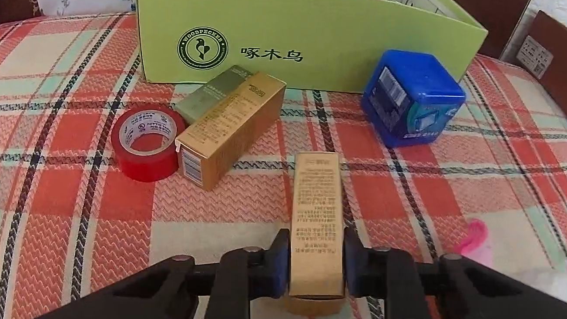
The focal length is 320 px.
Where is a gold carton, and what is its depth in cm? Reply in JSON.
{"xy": [317, 215], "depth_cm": 13.5}
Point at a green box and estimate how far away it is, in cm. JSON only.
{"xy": [304, 36], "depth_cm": 21.5}
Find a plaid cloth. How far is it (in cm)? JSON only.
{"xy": [82, 210], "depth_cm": 14.3}
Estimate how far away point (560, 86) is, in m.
0.394
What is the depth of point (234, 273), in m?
0.084
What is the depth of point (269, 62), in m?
0.227
